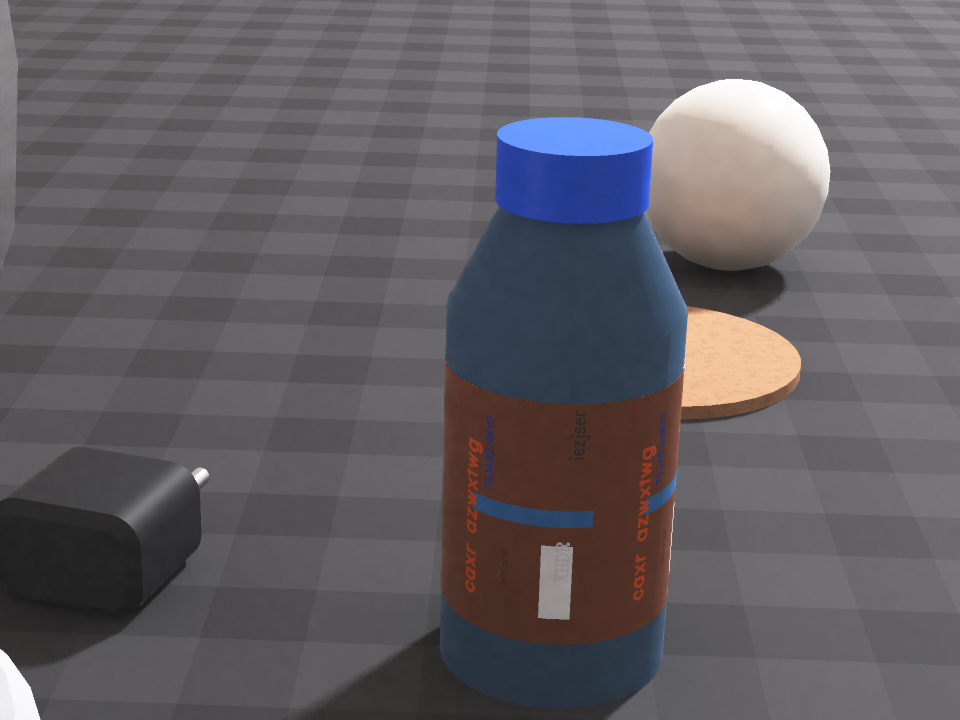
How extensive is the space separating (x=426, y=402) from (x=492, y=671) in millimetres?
155

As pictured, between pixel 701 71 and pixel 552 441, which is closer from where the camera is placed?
pixel 552 441

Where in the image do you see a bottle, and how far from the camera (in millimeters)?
(561,425), 329 millimeters

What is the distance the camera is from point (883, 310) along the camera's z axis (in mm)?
582

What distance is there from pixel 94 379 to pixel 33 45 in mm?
493

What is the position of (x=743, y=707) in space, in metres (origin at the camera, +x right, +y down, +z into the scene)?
(0.054, 0.071, 0.355)

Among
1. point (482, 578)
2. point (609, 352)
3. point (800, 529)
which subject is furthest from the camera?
point (800, 529)

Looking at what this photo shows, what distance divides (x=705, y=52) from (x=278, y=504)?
609 mm

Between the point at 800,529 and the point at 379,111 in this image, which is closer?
the point at 800,529

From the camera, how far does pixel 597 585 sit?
13.51 inches

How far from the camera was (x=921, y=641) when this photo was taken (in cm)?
38.1

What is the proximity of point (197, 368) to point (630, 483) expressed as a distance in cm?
21.5

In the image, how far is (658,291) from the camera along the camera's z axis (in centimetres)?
33.3

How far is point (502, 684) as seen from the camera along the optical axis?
353 mm

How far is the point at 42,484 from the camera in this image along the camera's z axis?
38.6 cm

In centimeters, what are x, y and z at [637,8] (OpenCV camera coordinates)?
(10.0, -22.4, 110.4)

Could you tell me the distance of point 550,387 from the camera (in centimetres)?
32.7

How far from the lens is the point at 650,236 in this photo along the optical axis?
336 mm
